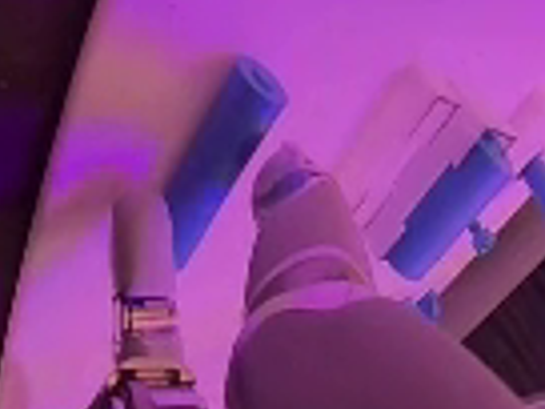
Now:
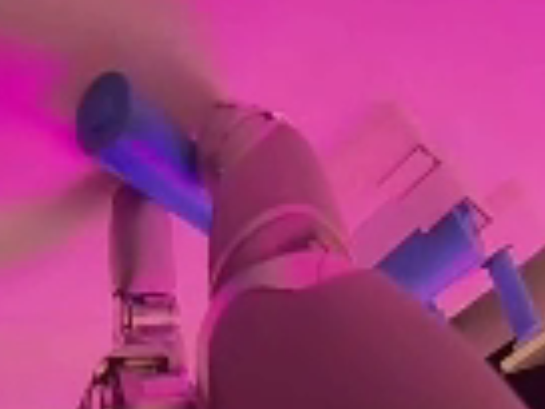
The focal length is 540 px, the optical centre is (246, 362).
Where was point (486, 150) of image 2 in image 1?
[504, 79]
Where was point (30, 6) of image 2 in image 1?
[114, 93]
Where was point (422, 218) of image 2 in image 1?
[452, 155]
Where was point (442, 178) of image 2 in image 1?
[464, 117]
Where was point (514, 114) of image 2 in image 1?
[524, 42]
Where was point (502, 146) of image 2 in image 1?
[518, 71]
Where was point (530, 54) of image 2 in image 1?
out of view
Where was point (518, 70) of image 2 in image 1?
[519, 6]
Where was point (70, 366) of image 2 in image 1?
hidden
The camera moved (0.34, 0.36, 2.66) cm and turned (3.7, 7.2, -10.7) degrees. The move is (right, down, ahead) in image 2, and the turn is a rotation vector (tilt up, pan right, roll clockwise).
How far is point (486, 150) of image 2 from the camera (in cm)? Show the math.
Same point in image 1: (504, 79)
Lens distortion: too large to triangulate
Depth ≈ 18.8 cm
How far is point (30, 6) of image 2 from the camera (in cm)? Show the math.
Same point in image 1: (114, 93)
Lens distortion: too large to triangulate
Depth ≈ 7.8 cm
